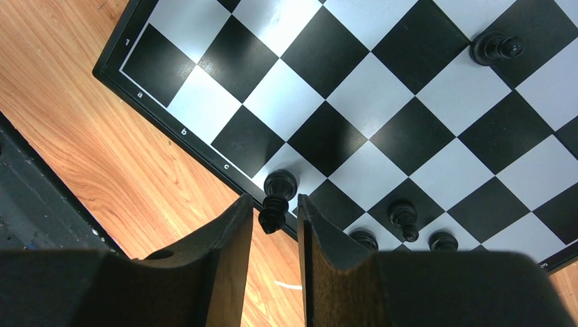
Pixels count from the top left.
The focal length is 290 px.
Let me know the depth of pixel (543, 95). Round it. About 14 centimetres.
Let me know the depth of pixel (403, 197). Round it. About 17 centimetres.
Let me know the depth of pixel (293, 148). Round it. About 16 centimetres.
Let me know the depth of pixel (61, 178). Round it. About 21 centimetres.
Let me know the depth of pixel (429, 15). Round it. About 13 centimetres.
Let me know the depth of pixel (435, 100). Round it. About 15 centimetres.
